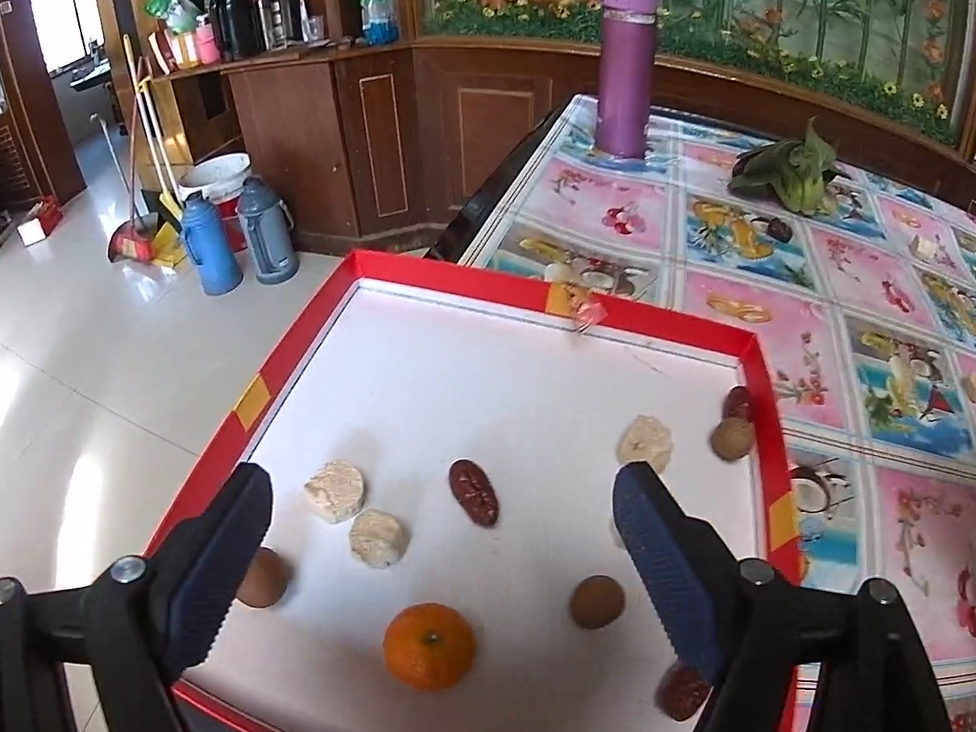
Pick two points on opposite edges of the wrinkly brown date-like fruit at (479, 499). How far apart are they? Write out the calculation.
Actual size: about 3.2 cm
Endpoints: (454, 462), (495, 523)
Size in pixels = sqrt((495 - 454)^2 + (523 - 462)^2) = 73 px
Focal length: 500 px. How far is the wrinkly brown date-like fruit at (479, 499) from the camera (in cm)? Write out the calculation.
Distance = focal length * actual size / size in pixels = 500 * 3.2 / 73 = 21.9 cm
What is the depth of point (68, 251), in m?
2.057
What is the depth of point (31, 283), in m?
1.865
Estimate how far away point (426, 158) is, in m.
1.540
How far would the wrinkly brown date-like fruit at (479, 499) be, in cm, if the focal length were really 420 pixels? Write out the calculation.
Distance = focal length * actual size / size in pixels = 420 * 3.2 / 73 = 18.4 cm
